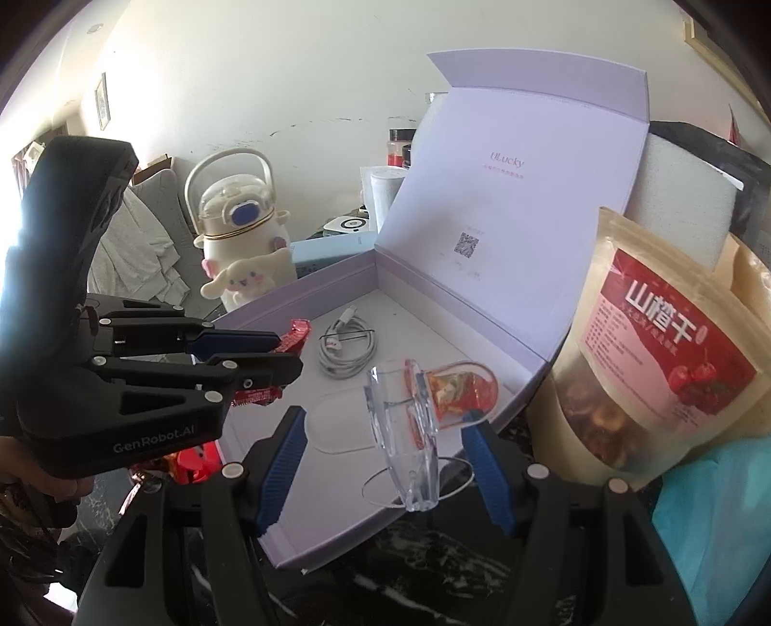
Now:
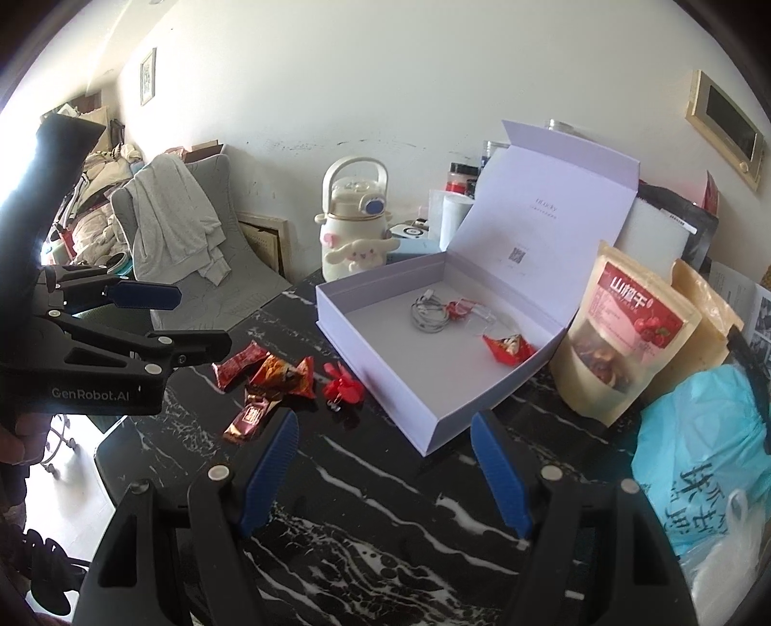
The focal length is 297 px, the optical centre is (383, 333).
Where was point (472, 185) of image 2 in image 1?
[409, 152]
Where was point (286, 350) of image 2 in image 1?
hidden
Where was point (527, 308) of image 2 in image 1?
[487, 328]
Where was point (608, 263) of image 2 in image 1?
[620, 252]
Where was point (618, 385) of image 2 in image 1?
[628, 465]
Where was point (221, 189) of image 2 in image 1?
[170, 205]
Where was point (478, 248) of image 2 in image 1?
[413, 240]
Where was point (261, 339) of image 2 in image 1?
hidden
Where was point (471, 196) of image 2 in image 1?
[407, 167]
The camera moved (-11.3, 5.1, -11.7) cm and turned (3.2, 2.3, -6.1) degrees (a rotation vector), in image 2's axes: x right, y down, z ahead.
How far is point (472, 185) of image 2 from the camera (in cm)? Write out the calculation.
Same point in image 1: (409, 152)
Lens distortion: too large to triangulate
Estimated depth ~ 45.4 cm
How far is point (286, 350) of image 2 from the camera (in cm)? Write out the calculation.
Same point in image 1: hidden, so can't triangulate
Estimated depth ~ 34.5 cm
